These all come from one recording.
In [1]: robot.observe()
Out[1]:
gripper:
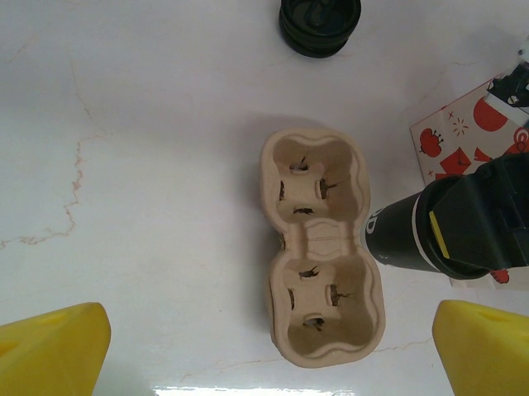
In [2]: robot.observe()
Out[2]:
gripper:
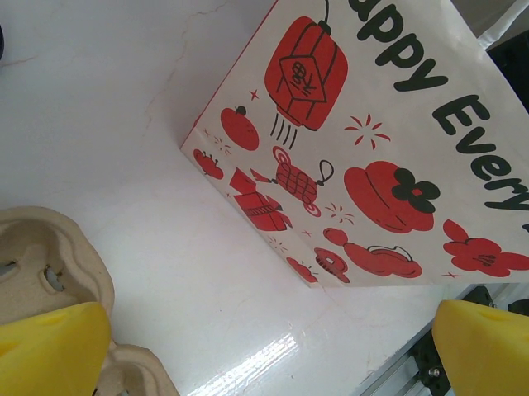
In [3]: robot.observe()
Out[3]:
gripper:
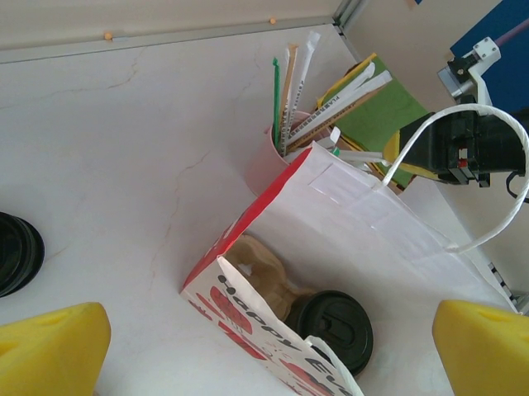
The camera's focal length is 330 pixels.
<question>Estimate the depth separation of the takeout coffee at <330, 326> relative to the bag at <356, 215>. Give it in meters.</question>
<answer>0.046</answer>
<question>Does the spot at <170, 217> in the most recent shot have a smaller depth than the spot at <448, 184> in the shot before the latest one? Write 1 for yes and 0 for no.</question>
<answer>0</answer>
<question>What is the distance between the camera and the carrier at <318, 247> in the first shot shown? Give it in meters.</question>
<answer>0.286</answer>
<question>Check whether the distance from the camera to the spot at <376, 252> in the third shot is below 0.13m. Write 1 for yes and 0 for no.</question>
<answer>0</answer>
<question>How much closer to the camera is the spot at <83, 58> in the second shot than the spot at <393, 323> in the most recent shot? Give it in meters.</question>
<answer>0.050</answer>
